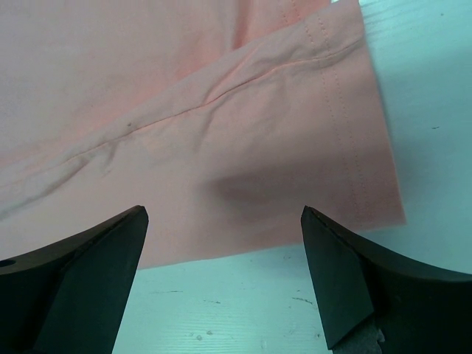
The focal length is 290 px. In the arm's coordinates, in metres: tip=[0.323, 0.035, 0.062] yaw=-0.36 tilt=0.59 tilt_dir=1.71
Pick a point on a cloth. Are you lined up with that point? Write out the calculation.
Cloth: at (218, 114)
Where the gripper would land: (250, 179)
Offset right in the picture: about -0.021 m
Offset up in the picture: about 0.042 m
Picture right, in the arm's axes = (cos(yaw), sin(yaw)) = (cos(-0.36), sin(-0.36)) = (0.936, -0.352)
Picture up, in the arm's axes = (-sin(yaw), cos(yaw)) = (0.352, 0.936)
Move = offset right * picture right + offset up * picture up = -0.021 * (0.936, -0.352) + 0.042 * (0.352, 0.936) = (-0.005, 0.047) m
Target = tip + move = (0.323, 0.035) + (-0.005, 0.047) = (0.318, 0.082) m
Length of the move = sqrt((-0.005)^2 + 0.047^2) = 0.047 m
Lined up (within 0.02 m)? 0.047 >= 0.02, so no
